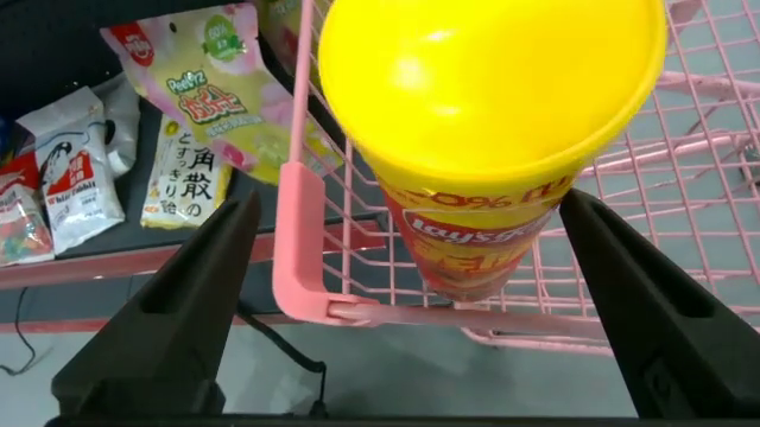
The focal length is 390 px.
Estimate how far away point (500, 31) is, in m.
0.080
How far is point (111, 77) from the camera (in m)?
0.620
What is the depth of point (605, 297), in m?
0.100
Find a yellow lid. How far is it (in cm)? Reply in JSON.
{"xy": [483, 89], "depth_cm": 8.0}
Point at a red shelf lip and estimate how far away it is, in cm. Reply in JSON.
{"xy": [122, 265], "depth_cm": 55.4}
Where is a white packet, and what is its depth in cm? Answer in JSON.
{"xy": [64, 125], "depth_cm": 57.9}
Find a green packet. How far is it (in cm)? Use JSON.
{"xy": [188, 52], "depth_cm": 32.7}
